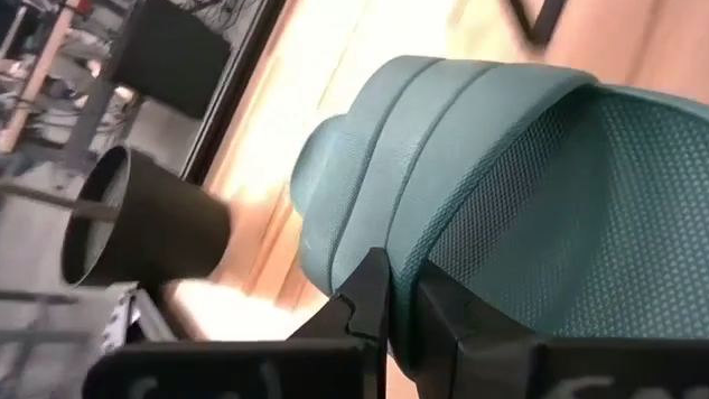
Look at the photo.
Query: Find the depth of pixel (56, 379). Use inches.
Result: Somewhere near 108.8 inches.
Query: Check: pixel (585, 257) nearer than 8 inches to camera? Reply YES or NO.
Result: YES
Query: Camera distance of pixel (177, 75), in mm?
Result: Roughly 2403 millimetres.
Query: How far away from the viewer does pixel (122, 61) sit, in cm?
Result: 219.7 centimetres, roughly.
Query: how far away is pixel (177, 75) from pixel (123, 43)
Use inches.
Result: Estimated: 13.0 inches.
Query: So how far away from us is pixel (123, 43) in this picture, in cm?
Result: 219.6 centimetres or so.
